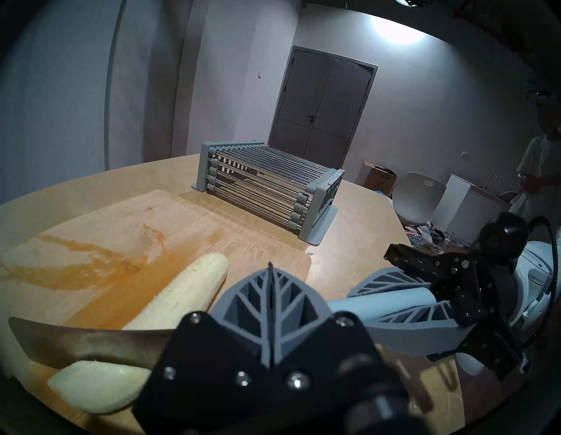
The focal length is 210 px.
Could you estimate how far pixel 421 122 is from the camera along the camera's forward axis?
3317 mm

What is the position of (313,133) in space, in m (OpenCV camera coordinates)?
(0.715, -1.559, 3.942)

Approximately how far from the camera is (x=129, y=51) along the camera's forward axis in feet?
3.855

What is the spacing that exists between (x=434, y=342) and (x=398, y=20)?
15.821 ft

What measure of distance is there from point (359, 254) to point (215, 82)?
84.14 inches

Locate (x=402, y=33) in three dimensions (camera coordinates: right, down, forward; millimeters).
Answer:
(2156, -3087, 2912)

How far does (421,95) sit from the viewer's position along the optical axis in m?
3.168

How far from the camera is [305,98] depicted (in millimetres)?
3783

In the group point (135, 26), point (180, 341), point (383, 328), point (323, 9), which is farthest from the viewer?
point (323, 9)

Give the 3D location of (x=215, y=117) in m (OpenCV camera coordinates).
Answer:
(-0.608, -0.993, 2.090)

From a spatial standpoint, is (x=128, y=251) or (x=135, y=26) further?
(x=135, y=26)

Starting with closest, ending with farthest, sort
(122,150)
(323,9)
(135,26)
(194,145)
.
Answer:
(135,26) → (122,150) → (194,145) → (323,9)

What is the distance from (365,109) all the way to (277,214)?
402.9cm

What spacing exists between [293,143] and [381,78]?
1.922 m

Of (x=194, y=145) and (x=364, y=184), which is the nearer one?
(x=194, y=145)

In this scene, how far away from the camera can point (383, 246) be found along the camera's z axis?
39.4cm

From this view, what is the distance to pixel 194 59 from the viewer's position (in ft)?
5.131

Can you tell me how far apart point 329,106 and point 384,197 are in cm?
355.1

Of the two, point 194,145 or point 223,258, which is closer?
point 223,258

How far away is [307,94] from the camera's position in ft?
12.274

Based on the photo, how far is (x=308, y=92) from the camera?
372.4cm

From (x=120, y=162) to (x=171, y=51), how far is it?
3.215ft

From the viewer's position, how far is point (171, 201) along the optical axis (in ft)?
0.989
